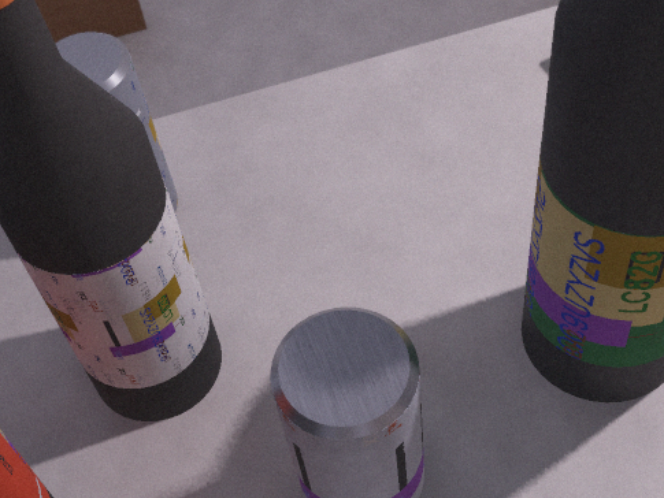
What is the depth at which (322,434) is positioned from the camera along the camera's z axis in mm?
453

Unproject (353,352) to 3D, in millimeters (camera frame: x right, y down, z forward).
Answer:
(10, 46, 471)

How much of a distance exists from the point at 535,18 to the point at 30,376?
41.9cm

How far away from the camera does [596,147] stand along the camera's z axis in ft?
1.387

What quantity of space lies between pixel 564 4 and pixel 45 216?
0.745 feet

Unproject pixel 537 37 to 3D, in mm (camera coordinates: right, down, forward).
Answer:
(142, -146, 740)

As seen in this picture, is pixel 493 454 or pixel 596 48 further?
pixel 493 454

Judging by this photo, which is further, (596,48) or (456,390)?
(456,390)

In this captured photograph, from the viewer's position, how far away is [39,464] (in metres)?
0.588

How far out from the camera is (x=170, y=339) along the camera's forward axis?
542 mm

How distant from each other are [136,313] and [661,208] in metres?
0.244

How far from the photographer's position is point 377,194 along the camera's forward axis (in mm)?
674

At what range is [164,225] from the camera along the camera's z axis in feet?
1.617

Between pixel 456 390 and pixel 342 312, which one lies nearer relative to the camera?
pixel 342 312

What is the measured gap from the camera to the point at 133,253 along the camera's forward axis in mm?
478

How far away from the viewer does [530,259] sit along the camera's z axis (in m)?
0.543

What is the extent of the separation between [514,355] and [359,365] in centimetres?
16.2
